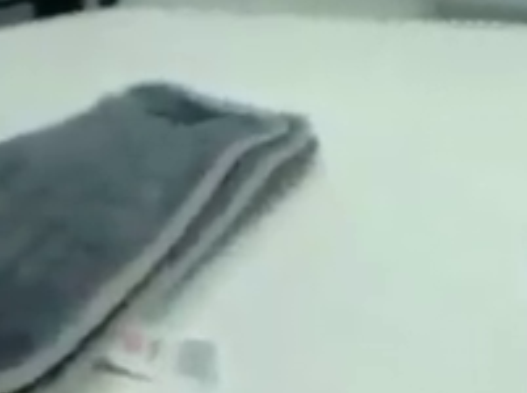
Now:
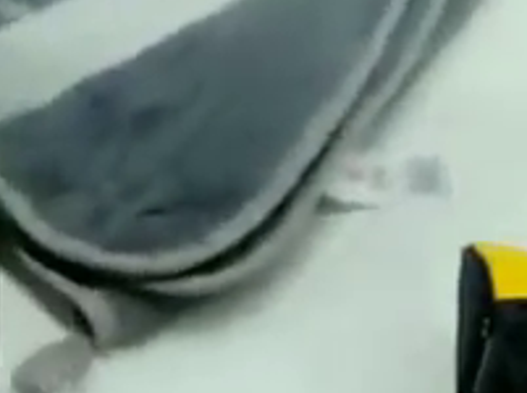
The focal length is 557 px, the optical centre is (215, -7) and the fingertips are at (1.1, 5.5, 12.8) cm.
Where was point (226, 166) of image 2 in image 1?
[18, 315]
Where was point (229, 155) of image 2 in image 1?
[22, 304]
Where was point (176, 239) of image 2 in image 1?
out of view
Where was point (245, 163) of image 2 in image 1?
[34, 316]
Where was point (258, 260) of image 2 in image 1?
out of view
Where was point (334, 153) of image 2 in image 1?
[118, 321]
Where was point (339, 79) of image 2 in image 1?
[145, 249]
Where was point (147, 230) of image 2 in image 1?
out of view
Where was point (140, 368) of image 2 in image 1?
out of view
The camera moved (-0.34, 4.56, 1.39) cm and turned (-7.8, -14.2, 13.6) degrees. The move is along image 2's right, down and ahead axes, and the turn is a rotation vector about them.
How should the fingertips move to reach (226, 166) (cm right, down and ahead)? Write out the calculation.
In image 1: (18, 315)
Lens distortion: too large to triangulate
Depth: about 18.7 cm
Right of the camera: about 0.4 cm
Down from the camera: about 6.0 cm
Offset = (right, down, depth) - fingertips = (0.4, 6.0, 18.7) - (1.1, 5.5, 12.8) = (-0.7, 0.5, 5.9) cm
Between the fingers? no
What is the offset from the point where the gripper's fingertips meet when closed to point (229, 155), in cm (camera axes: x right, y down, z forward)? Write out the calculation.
In image 1: (22, 304)
Lens distortion: too large to triangulate
Depth: about 19.3 cm
Right of the camera: about 0.5 cm
Down from the camera: about 5.8 cm
Offset = (right, down, depth) - fingertips = (0.5, 5.8, 19.3) - (1.1, 5.5, 12.8) = (-0.6, 0.3, 6.5) cm
Between the fingers? no
